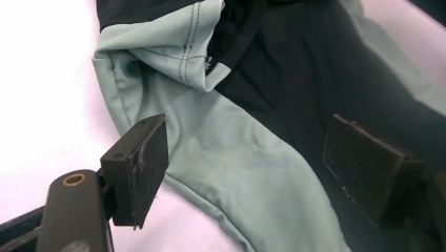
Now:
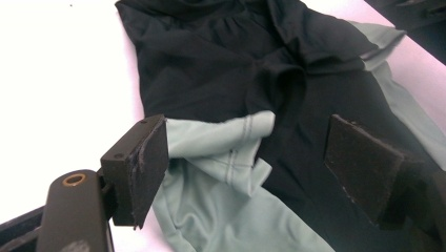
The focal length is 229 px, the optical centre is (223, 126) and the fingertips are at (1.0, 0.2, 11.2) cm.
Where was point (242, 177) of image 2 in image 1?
[195, 68]
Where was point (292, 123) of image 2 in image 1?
[252, 30]
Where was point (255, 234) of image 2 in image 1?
[219, 144]
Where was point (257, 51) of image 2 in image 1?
out of view
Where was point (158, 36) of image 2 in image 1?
out of view
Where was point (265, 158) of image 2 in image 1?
[224, 61]
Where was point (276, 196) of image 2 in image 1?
[239, 107]
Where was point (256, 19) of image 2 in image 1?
out of view
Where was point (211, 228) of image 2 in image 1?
[174, 137]
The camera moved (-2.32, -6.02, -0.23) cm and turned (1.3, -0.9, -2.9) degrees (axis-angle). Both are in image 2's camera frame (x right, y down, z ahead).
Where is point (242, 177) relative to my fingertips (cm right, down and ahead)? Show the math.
Match in image 1: (195, 68)
Lens distortion: small
Corrected for the turn = (195, 68) rotated by (-1.3, 0.9, 2.9) degrees = (202, 72)
Disparity in y = 72 - 177 = -105 px
Pixels from centre = 72 - 126 = -54 px
Depth = (focal length * move down - pixels from centre * move ahead) / disparity = (229 * (-6.02) - (-54) * (-0.23)) / (-105) = (-1378.58 - 12.42) / (-105) = -1391 / (-105) = 13.2 cm
Right of the camera = (x - centre x) * depth / focal length = (242 - 223) * 13.2 / 229 = 1.1 cm
Down from the camera = (y - centre y) * depth / focal length = (177 - 126) * 13.2 / 229 = 2.9 cm
Offset = (right, down, depth) - fingertips = (1.1, 2.9, 13.2) - (1.0, 0.2, 11.2) = (0.1, 2.7, 2.0) cm
Between the fingers? no
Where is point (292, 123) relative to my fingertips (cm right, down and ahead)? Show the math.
Match in image 1: (252, 30)
Lens distortion: small
Corrected for the turn = (252, 30) rotated by (-1.3, 0.9, 2.9) degrees = (260, 38)
Disparity in y = 38 - 123 = -85 px
Pixels from centre = 38 - 126 = -88 px
Depth = (focal length * move down - pixels from centre * move ahead) / disparity = (229 * (-6.02) - (-88) * (-0.23)) / (-85) = (-1378.58 - 20.24) / (-85) = -1398.82 / (-85) = 16.5 cm
Right of the camera = (x - centre x) * depth / focal length = (292 - 223) * 16.5 / 229 = 5.0 cm
Down from the camera = (y - centre y) * depth / focal length = (123 - 126) * 16.5 / 229 = -0.2 cm
Offset = (right, down, depth) - fingertips = (5.0, -0.2, 16.5) - (1.0, 0.2, 11.2) = (4.0, -0.4, 5.3) cm
Between the fingers? no
